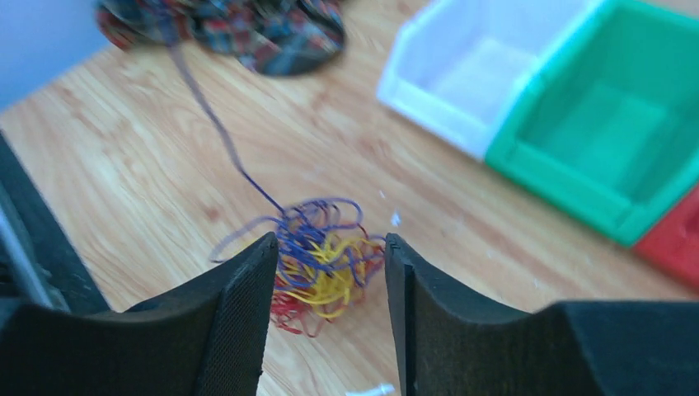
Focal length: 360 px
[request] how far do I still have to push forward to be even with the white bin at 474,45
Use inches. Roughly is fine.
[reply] About 12 in
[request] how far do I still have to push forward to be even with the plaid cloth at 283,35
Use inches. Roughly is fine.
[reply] About 13 in
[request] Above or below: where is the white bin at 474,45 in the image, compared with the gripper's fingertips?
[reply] Above
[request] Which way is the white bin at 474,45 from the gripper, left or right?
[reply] Right
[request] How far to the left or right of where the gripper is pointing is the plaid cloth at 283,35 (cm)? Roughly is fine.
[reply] Left: 7 cm
